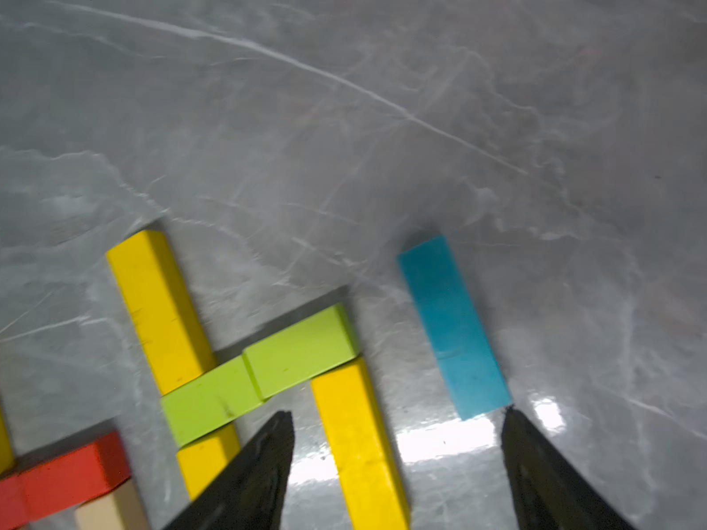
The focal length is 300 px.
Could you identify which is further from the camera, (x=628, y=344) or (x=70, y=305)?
(x=70, y=305)

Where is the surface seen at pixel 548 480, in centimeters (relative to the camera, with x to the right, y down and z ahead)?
(4.6, 4.7, 6.6)

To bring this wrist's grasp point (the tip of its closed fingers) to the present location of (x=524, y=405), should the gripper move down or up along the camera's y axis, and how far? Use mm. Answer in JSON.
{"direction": "down", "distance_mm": 24}

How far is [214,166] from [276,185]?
0.149ft

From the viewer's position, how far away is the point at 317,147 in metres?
0.187

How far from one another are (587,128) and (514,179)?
0.046 metres

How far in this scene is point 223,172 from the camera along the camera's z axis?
7.97 inches

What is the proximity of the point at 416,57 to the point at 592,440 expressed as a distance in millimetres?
226

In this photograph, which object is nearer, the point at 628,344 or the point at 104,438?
the point at 628,344

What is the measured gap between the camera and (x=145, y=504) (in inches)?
8.53

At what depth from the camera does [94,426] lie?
22.7 cm

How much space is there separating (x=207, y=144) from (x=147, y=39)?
8.3cm

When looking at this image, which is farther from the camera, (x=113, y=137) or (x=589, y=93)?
(x=113, y=137)

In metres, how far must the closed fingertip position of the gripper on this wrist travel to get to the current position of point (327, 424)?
0.089

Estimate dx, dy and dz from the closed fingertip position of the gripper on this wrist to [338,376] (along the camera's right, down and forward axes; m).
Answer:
(-0.019, 0.010, 0.075)

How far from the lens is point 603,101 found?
14.7 centimetres

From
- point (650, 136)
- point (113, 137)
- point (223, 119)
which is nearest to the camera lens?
point (650, 136)

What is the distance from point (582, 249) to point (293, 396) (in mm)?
187

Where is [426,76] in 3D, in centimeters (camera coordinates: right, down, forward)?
(4.4, -10.4, 17.1)

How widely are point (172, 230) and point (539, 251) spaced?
9.04 inches

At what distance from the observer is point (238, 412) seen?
0.606ft

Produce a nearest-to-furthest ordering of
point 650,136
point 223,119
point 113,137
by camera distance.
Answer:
point 650,136 < point 223,119 < point 113,137

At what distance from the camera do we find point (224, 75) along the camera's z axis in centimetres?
20.3

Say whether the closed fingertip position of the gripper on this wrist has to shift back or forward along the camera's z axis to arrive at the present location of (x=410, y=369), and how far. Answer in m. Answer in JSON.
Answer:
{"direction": "forward", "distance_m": 0.079}

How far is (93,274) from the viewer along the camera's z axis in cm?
22.6

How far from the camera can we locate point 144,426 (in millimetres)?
218

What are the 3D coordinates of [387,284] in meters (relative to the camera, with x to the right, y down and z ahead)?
(0.021, 0.011, 0.177)
